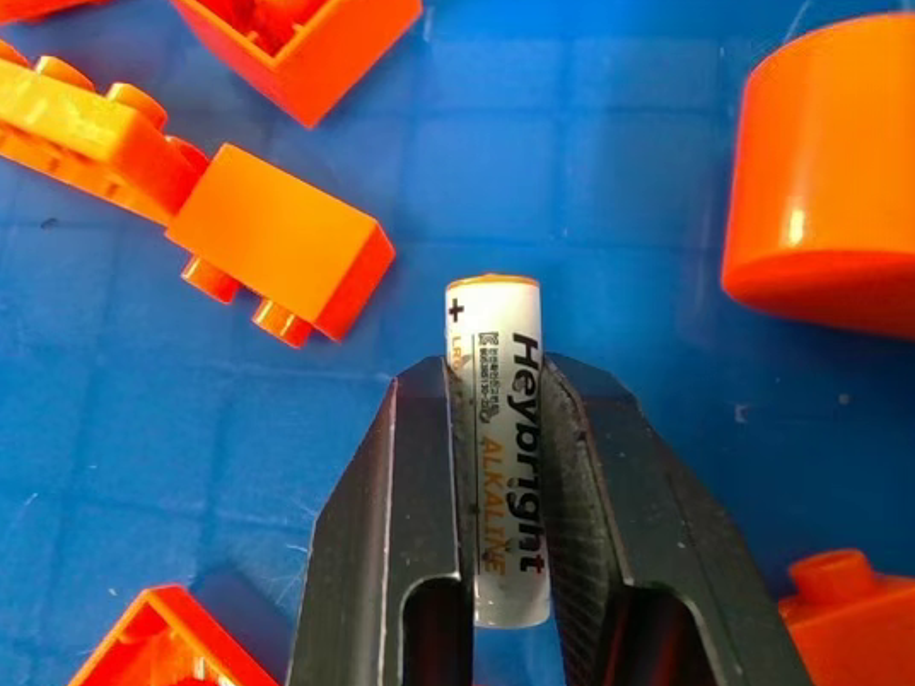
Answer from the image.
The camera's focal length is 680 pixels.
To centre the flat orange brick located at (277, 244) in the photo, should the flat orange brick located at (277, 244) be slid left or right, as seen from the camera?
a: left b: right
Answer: b
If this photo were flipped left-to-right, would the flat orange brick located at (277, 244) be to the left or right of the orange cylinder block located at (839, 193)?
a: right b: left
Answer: a
